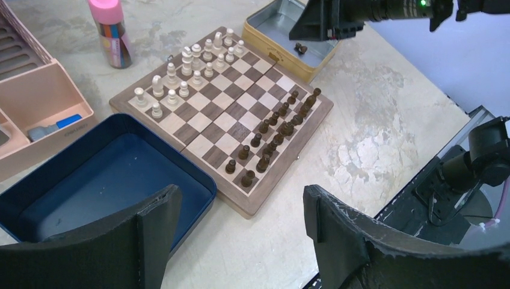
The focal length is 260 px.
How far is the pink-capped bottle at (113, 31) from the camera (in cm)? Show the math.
True span: about 4.0 cm
Edge pixels: (99, 35), (125, 29)
Apparent span = sqrt((125 - 99)^2 + (35 - 29)^2) = 27 px
Depth = focal length * true span / apparent span = 260 * 4.0 / 27 = 38.5 cm
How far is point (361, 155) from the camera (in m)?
0.501
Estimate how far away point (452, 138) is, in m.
0.590
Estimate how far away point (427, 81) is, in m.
0.676
